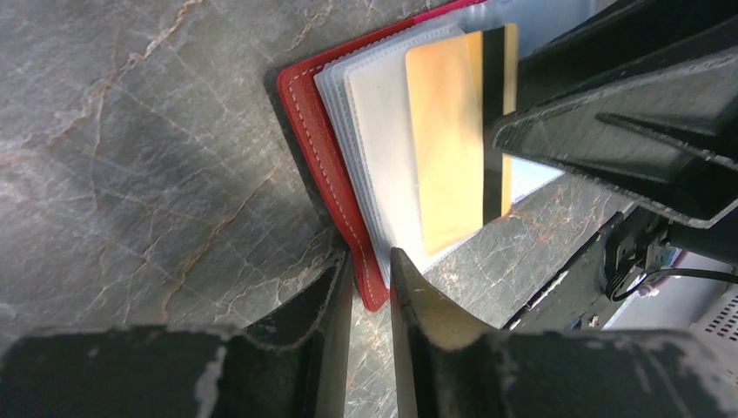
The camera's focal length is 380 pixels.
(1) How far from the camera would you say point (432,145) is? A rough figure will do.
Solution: 14 centimeters
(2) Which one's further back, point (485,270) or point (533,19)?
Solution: point (485,270)
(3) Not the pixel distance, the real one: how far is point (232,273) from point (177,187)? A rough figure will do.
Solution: 3 centimeters
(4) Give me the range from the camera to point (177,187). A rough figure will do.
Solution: 11 centimeters
